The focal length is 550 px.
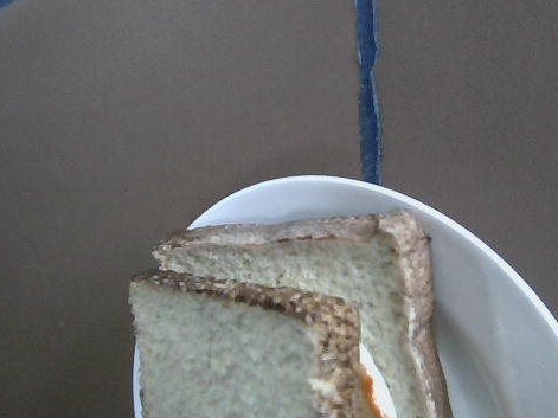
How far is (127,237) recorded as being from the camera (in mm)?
315

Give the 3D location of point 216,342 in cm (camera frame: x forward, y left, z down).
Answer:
(15.8, 1.8, 3.9)

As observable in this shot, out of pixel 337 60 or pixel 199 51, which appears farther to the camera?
pixel 199 51

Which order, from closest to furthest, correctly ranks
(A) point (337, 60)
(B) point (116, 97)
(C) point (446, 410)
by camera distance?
(C) point (446, 410) → (A) point (337, 60) → (B) point (116, 97)

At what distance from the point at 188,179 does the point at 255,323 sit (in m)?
0.149

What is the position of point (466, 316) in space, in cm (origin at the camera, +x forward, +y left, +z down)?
(17.7, -6.0, 3.5)

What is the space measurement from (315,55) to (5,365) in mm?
332

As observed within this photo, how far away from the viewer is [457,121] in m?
0.202

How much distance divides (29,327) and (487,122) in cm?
33.2

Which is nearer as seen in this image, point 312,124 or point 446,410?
point 446,410

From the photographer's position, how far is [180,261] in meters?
0.214

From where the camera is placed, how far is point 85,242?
1.115 ft

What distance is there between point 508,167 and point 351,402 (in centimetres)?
10.2

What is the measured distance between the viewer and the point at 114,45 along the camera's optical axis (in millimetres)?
317

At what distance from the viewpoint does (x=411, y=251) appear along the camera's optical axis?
0.545 feet

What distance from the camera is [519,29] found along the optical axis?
18.9 centimetres

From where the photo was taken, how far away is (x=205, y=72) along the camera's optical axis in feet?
0.903

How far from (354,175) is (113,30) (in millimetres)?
180

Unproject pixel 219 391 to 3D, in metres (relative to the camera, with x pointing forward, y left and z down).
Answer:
(0.157, 0.017, 0.053)

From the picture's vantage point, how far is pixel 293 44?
0.801 ft

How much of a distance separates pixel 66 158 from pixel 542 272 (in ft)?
0.927

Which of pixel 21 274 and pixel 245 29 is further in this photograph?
pixel 21 274

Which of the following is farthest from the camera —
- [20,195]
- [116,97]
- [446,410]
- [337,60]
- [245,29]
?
[20,195]
